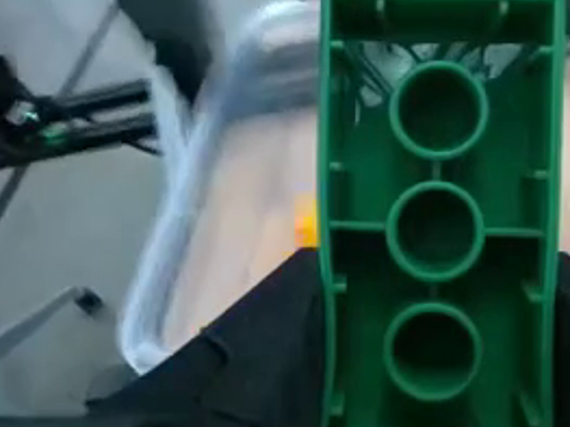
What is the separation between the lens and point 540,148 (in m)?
0.095

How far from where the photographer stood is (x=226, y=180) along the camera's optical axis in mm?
605

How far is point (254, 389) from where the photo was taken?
0.218ft

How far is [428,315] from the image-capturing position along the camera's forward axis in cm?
9.9

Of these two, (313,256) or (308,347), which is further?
(313,256)

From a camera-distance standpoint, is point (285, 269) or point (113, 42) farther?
point (113, 42)

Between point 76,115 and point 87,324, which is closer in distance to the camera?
point 76,115

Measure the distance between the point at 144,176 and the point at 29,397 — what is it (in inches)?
26.61

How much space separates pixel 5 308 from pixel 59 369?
333 millimetres

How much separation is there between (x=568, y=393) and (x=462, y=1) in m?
0.054

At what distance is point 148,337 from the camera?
32.6 cm

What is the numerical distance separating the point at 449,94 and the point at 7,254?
2212mm

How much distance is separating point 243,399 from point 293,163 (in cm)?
52.1

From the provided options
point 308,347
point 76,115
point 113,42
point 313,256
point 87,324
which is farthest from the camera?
point 113,42

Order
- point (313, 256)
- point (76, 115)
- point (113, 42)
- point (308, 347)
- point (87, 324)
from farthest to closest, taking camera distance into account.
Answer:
point (113, 42) > point (87, 324) > point (76, 115) > point (313, 256) > point (308, 347)

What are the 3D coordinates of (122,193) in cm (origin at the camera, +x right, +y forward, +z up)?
(-46.3, 210.9, 6.0)

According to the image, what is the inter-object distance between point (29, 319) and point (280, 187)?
1415 mm

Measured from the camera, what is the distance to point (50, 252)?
2.074 meters

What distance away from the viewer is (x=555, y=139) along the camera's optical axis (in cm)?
9.2

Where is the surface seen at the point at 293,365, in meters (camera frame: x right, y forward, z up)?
(0.001, 0.074, -0.015)

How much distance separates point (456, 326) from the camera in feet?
0.322

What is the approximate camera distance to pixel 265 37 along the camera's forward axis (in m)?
0.468

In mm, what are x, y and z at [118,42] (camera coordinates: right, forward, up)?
(-635, 2760, 663)
